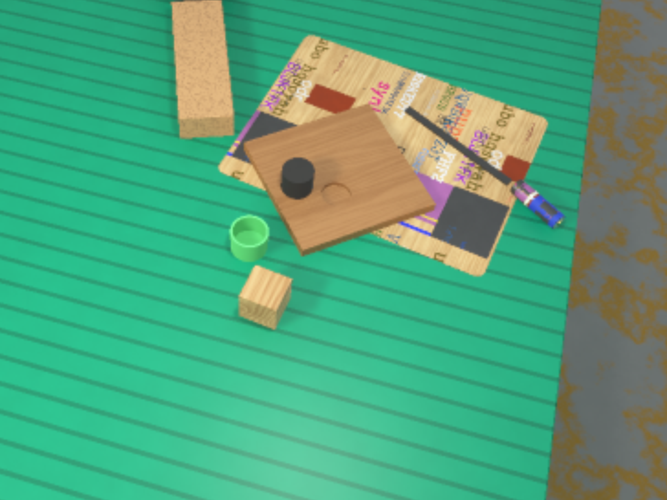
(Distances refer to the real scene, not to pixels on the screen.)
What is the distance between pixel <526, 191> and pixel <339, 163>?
229mm.
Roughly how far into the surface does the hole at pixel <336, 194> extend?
6mm.
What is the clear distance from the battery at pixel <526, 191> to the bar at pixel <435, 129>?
10mm.
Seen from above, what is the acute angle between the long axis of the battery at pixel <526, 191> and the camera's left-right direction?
49 degrees.
